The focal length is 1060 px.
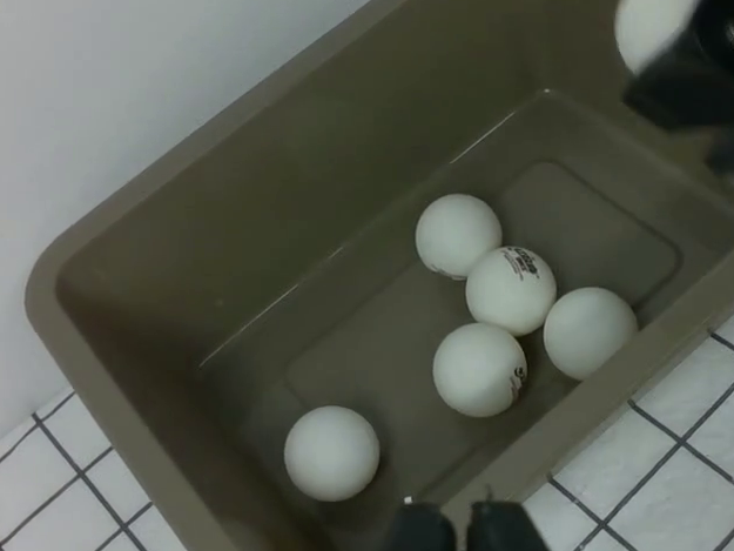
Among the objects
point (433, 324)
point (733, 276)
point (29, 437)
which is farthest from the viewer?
point (29, 437)

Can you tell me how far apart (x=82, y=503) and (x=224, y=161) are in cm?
17.0

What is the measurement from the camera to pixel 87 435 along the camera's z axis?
51.4 cm

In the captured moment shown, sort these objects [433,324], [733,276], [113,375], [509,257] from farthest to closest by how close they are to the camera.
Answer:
[433,324]
[509,257]
[113,375]
[733,276]

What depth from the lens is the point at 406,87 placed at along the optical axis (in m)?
0.506

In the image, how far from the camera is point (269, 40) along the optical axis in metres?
0.499

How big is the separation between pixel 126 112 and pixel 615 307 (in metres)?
0.227

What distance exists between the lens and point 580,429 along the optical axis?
0.346m

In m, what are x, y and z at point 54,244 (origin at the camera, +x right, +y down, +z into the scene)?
(-0.132, -0.013, 0.460)

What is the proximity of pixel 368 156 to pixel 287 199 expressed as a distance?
0.046 m

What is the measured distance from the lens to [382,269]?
0.514 m

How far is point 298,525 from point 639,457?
14.4 centimetres

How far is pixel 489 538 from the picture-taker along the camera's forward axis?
102 millimetres

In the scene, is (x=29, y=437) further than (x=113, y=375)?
Yes

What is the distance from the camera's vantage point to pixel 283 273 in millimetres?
517

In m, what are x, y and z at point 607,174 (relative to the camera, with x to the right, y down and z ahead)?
(0.117, -0.049, 0.510)

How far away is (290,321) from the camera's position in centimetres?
51.2

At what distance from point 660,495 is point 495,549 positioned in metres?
0.338

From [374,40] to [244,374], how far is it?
0.165 metres

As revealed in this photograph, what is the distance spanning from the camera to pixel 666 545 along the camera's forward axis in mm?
403

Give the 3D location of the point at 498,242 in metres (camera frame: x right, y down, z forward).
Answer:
(0.060, -0.015, 0.483)

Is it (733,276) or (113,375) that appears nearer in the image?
(733,276)
